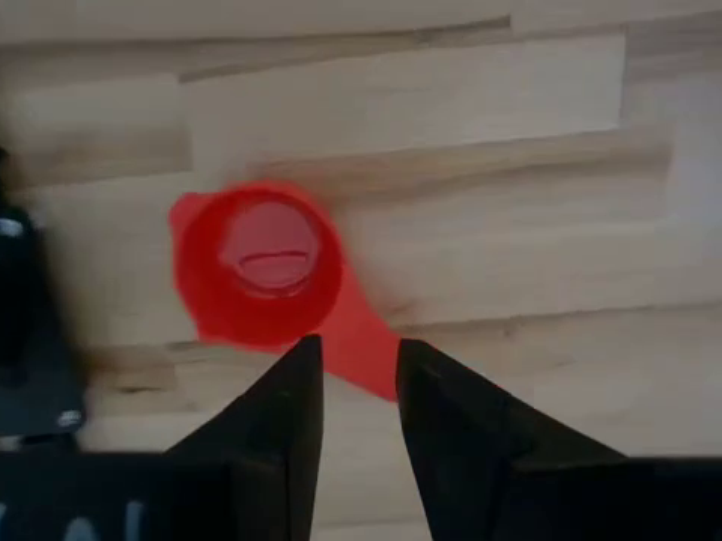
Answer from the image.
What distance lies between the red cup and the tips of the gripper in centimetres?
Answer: 15.3
